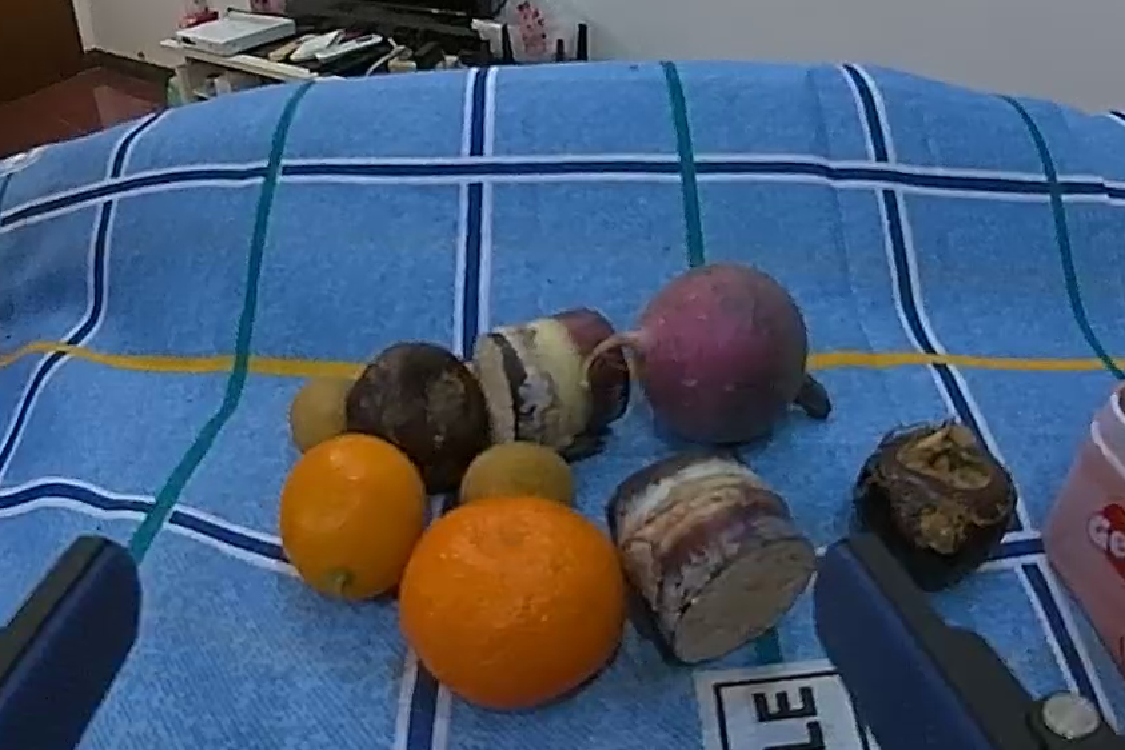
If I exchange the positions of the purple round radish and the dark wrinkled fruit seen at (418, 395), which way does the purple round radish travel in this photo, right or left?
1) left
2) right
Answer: 1
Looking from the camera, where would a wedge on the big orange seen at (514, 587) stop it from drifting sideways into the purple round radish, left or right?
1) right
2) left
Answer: 1
